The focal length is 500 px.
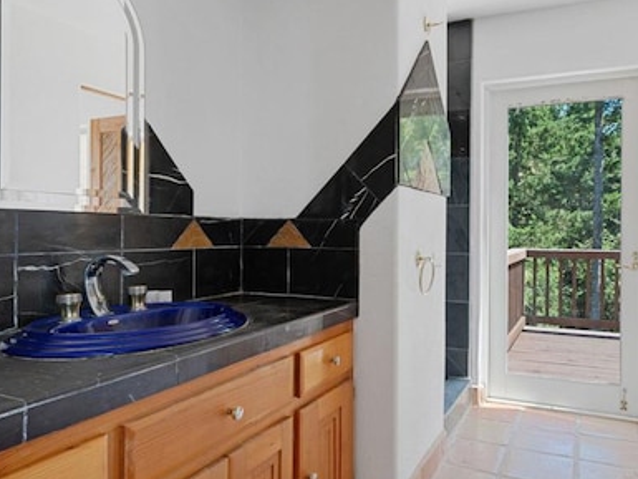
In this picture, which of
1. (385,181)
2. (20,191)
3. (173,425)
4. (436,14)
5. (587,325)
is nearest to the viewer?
(173,425)

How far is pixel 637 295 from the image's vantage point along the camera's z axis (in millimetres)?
2778

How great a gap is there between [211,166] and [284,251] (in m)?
0.45

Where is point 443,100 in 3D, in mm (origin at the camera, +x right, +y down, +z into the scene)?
(651, -721, 2503)

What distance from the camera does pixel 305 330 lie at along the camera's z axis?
1603 mm

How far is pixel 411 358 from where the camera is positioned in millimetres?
2031

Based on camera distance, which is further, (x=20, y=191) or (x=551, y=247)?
(x=551, y=247)

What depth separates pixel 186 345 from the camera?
1.24 m

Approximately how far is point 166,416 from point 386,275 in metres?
0.99

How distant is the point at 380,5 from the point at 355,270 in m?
1.02

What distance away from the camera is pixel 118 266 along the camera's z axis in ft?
5.48

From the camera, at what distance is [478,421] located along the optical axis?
2.85 m

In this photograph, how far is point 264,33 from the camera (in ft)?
7.04

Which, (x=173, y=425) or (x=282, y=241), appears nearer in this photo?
(x=173, y=425)

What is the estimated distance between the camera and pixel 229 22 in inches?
84.0

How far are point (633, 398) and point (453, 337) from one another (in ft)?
3.69

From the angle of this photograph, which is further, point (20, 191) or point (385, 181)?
point (385, 181)

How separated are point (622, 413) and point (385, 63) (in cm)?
252

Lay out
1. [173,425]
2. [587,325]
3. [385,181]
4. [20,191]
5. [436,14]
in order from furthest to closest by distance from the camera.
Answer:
[587,325] → [436,14] → [385,181] → [20,191] → [173,425]

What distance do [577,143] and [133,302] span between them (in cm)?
264

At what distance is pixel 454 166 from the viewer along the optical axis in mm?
3147

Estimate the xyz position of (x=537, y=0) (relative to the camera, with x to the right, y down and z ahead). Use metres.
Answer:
(1.30, -1.42, 2.81)

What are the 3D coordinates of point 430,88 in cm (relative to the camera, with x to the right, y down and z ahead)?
(52, -69, 222)
